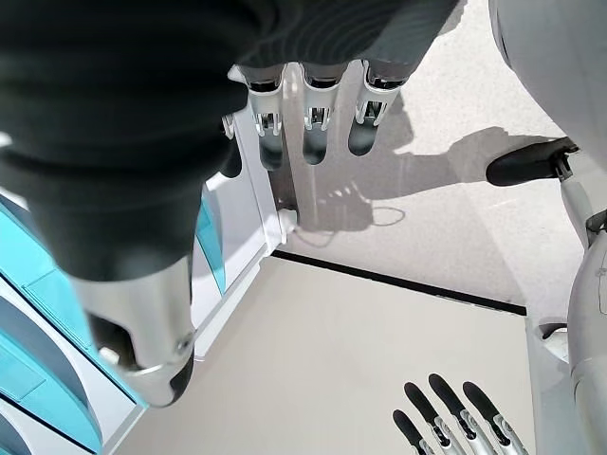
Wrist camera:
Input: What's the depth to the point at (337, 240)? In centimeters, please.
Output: 97.3 cm
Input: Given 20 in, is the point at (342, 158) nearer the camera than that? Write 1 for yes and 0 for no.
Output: 0
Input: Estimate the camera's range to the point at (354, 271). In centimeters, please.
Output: 99.3 cm
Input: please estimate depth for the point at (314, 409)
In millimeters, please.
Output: 688 mm
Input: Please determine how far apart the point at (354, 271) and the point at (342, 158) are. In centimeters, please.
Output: 39.9 cm
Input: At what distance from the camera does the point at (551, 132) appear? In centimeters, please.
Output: 56.2 cm
